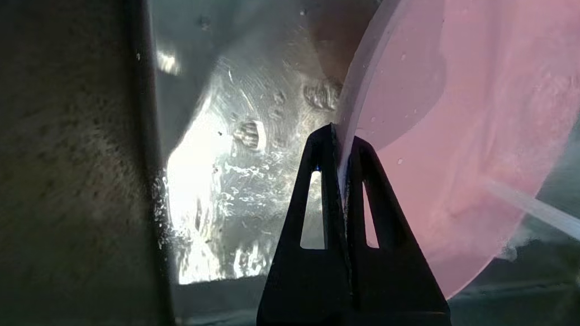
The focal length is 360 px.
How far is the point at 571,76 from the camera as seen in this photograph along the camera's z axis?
192mm

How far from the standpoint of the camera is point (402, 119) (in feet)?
0.54

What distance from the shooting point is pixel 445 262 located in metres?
0.20

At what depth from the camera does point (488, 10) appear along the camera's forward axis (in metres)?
0.16

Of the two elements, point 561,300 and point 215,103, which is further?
point 561,300

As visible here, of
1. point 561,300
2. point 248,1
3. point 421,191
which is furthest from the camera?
point 561,300

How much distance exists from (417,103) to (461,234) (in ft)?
0.28

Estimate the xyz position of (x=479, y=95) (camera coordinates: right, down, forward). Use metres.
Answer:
(0.097, -0.034, 0.181)

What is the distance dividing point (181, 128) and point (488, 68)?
209mm

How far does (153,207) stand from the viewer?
0.30 m

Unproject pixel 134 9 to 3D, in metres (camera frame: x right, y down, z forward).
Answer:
(-0.102, -0.101, 0.239)

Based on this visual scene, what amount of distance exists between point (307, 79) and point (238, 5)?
75 millimetres

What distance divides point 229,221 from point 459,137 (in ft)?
0.68

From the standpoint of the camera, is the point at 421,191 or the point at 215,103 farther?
the point at 215,103

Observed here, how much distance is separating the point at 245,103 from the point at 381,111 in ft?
0.49

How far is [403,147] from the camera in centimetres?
17.2

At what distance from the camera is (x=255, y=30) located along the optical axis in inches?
10.40

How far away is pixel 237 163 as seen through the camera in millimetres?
302

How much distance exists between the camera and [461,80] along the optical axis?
0.565 feet

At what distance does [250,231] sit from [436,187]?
0.19 meters

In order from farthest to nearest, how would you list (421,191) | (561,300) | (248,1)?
(561,300), (248,1), (421,191)

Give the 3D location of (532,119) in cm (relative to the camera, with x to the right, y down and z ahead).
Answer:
(13.7, -2.5, 19.9)
